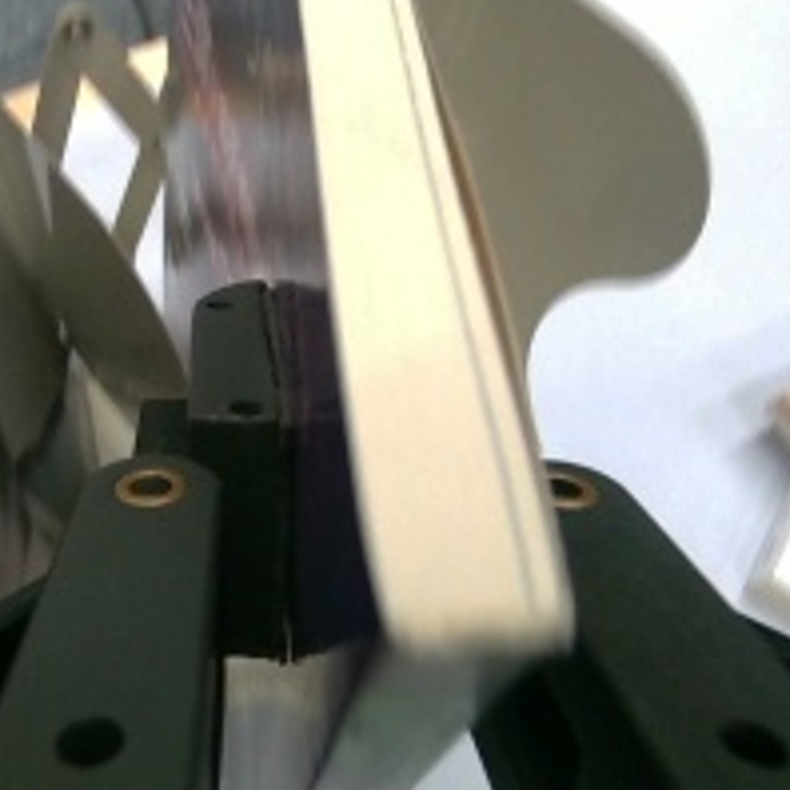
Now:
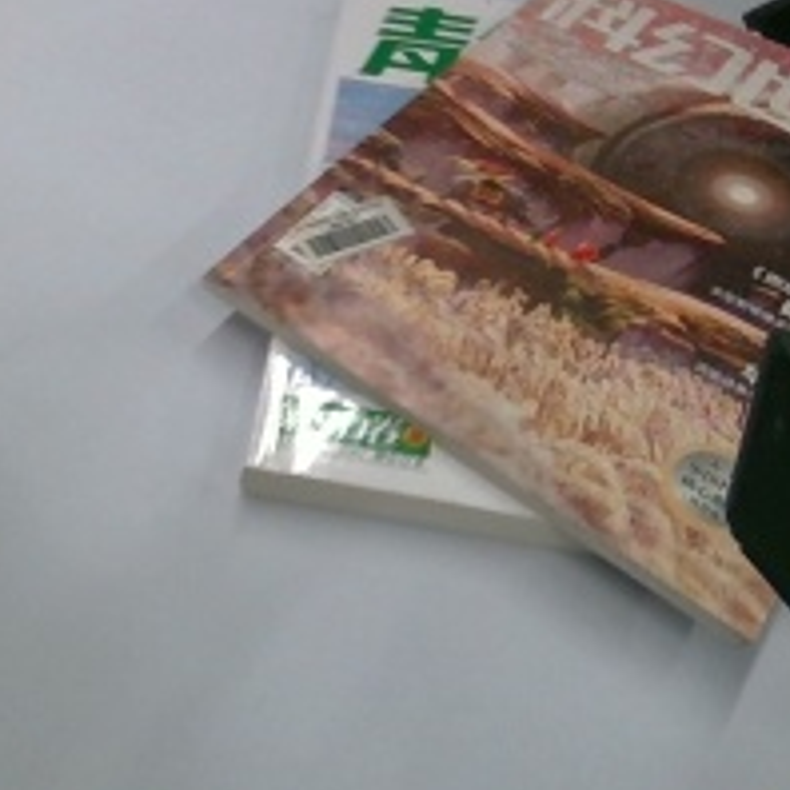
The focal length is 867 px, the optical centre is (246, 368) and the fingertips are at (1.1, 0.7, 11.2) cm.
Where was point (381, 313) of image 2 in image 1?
out of view
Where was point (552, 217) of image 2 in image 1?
out of view
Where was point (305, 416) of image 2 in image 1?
out of view
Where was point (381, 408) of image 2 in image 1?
out of view
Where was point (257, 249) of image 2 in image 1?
out of view
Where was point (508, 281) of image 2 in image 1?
out of view
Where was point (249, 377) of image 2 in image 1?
[772, 491]
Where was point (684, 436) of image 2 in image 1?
out of view
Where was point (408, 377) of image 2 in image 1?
out of view
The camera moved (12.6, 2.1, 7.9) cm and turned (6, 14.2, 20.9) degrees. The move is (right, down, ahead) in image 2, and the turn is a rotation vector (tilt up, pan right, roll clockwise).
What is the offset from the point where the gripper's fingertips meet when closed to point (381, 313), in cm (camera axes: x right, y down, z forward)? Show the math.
In image 1: out of view, so can't triangulate
Depth ≈ 27.6 cm
Right of the camera = (x - centre x) × depth / focal length = (381 - 246) × 27.6 / 867 = 4.3 cm
Down from the camera = (y - centre y) × depth / focal length = (313 - 368) × 27.6 / 867 = -1.8 cm
From the fingertips = (right, down, depth) - fingertips = (4.3, -1.8, 27.6) - (1.1, 0.7, 11.2) = (3.2, -2.5, 16.4) cm
Is that point where the fingertips would close? no
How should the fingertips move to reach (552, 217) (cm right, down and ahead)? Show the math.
In image 1: out of view, so can't triangulate
Depth ≈ 30.3 cm
Right of the camera = (x - centre x) × depth / focal length = (552 - 246) × 30.3 / 867 = 10.7 cm
Down from the camera = (y - centre y) × depth / focal length = (217 - 368) × 30.3 / 867 = -5.3 cm
From the fingertips = (right, down, depth) - fingertips = (10.7, -5.3, 30.3) - (1.1, 0.7, 11.2) = (9.6, -6.0, 19.1) cm
Is that point where the fingertips would close? no
